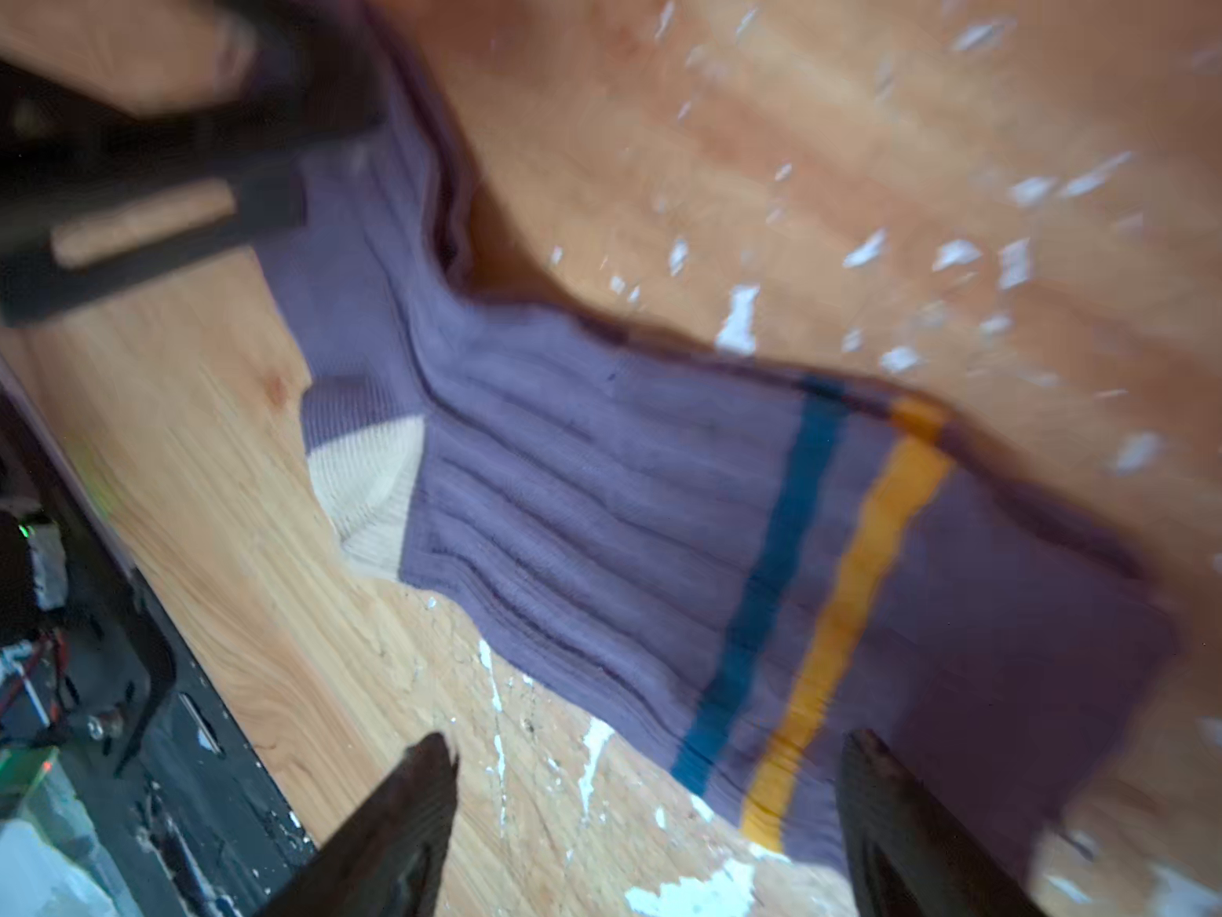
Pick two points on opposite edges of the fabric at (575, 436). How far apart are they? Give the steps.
Physical span: about 24.6 cm
Edges: (285, 235), (1078, 784)
Apparent span = sqrt((1078 - 285)^2 + (784 - 235)^2) = 964 px
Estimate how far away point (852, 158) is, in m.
0.119
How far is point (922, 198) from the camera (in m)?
0.114
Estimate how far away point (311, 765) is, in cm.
19.5
